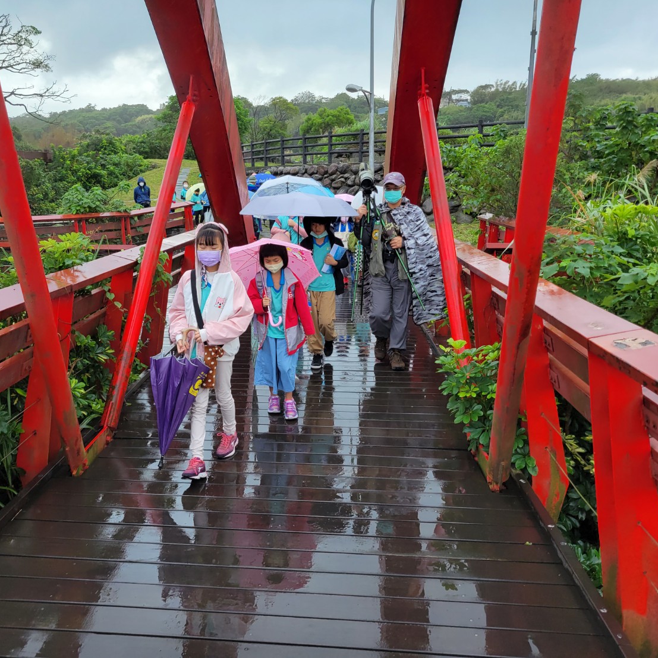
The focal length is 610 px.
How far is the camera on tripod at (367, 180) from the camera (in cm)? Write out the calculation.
Endpoints: (363, 169), (370, 195)
Actual span ≈ 21.2 cm
Apparent span = √((370 - 363)² + (195 - 169)²) = 27 px
Depth = focal length × actual span / apparent span = 610 × 21.2 / 27 = 479.0 cm
